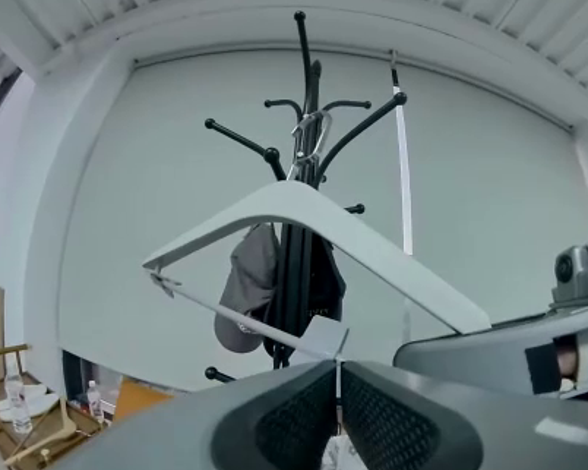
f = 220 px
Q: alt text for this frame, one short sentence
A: A gripper in front of a white clothes hanger and a black coat rack with caps on it.
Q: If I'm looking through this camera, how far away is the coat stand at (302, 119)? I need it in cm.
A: 43.5
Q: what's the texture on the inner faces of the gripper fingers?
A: Small bumps or dimples in a grid
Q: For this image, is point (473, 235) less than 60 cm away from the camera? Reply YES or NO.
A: NO
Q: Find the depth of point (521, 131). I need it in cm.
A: 95.1
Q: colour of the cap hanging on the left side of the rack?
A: Grey
